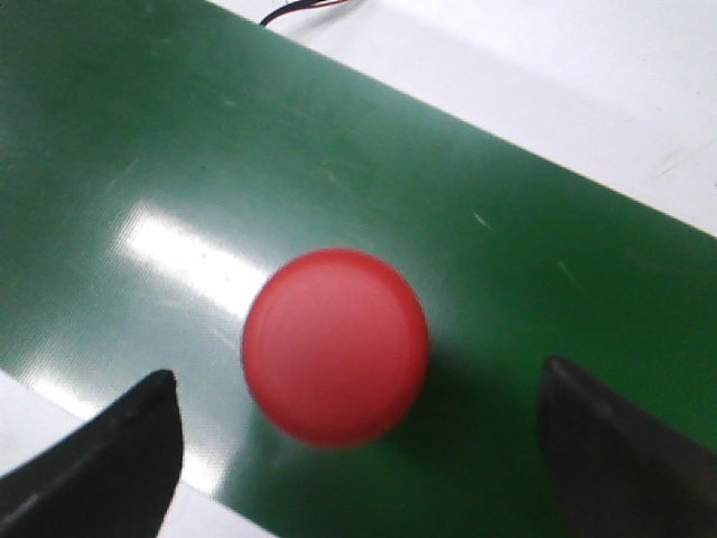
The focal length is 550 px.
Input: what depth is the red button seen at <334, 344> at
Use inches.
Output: Close to 4in.
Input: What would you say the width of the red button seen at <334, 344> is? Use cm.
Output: My estimate is 4cm.
